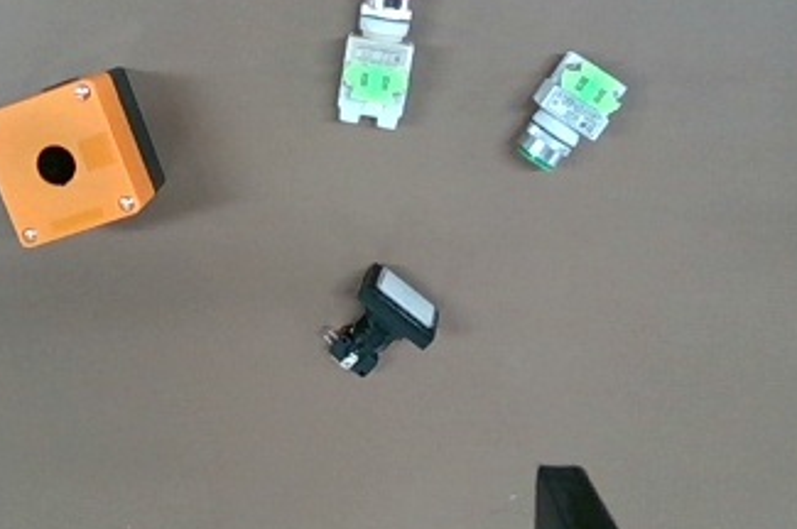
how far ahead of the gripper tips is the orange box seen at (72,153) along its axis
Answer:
346 millimetres
